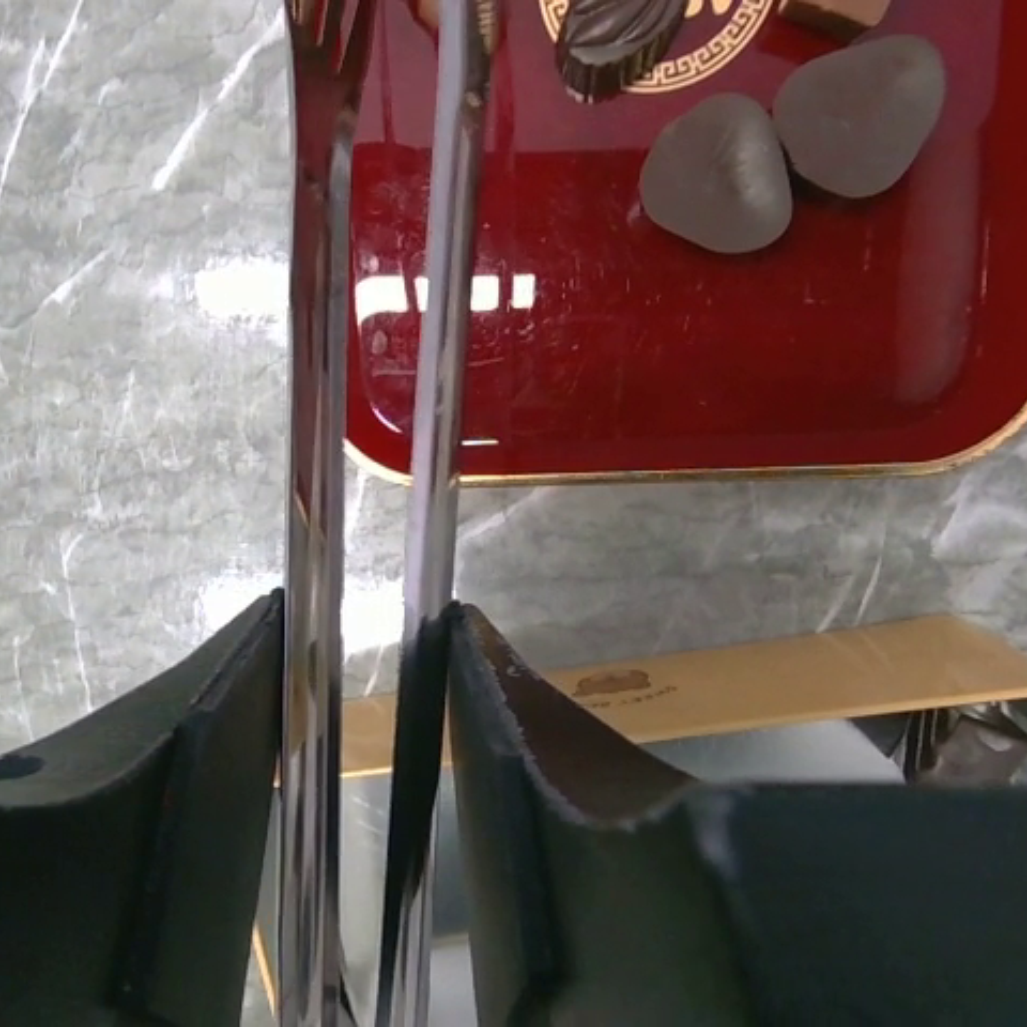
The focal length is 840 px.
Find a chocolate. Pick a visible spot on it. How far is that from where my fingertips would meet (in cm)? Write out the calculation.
Where the fingertips would meet: pixel (368, 618), depth ≈ 14.9 cm
Chocolate: pixel (715, 176), depth ≈ 18.1 cm
Forward = object depth − fingertip depth = 18.1 − 14.9 = 3.2 cm
Right of the fingertips ≈ 7.4 cm
Down from the fingertips ≈ -9.2 cm
Distance = √(forward² + right² + down²) = √(3.2² + 7.4² + (-9.2)²) = 12.2 cm
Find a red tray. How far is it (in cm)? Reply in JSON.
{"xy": [891, 341], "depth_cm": 19.9}
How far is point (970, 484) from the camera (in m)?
0.20
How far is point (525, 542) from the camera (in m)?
0.23
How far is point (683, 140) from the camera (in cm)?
18.2
